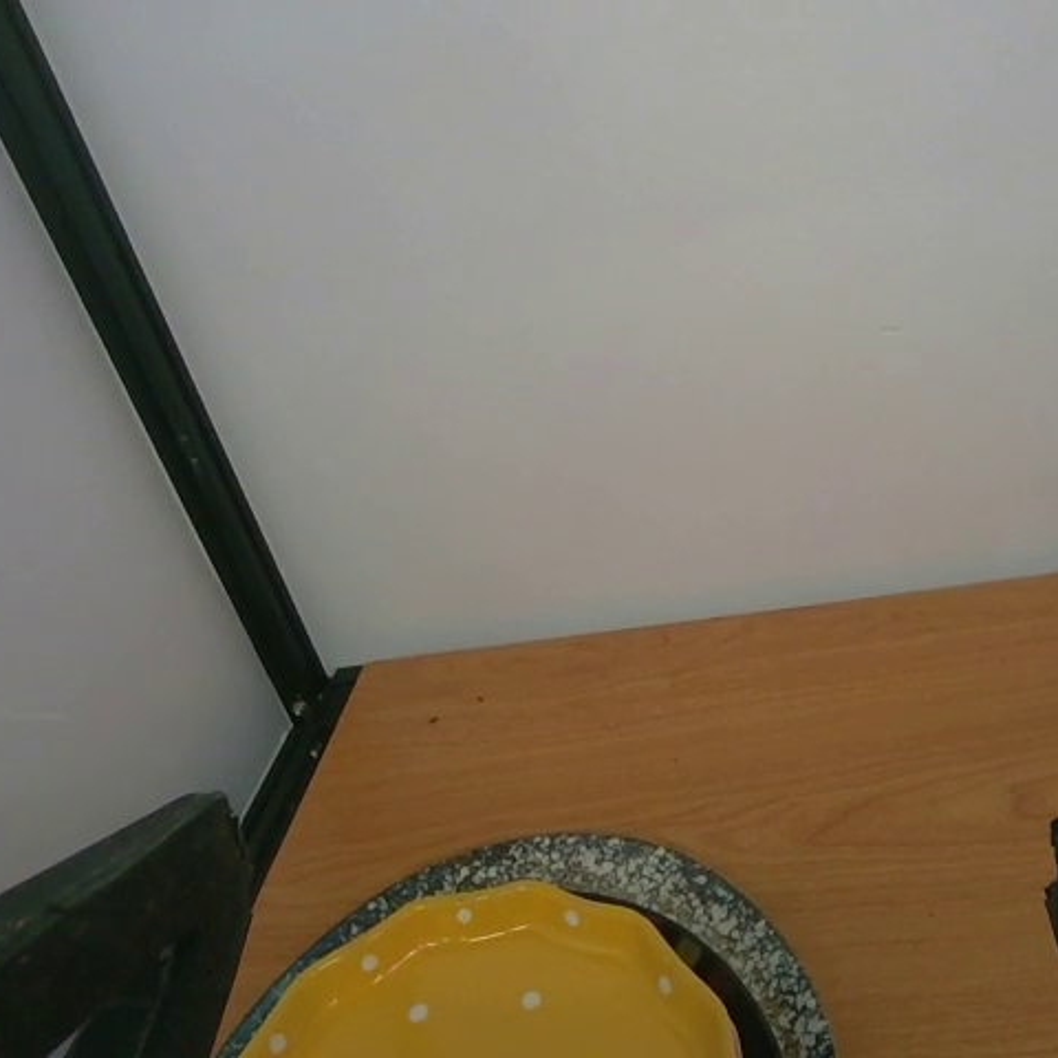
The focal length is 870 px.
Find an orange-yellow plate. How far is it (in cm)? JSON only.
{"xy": [486, 981], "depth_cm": 35.1}
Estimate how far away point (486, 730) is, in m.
0.572
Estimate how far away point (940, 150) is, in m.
0.489
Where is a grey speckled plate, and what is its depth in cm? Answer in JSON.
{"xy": [684, 882], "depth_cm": 42.1}
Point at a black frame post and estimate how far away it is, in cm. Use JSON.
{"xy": [133, 353], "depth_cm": 54.4}
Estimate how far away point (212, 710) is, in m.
0.591
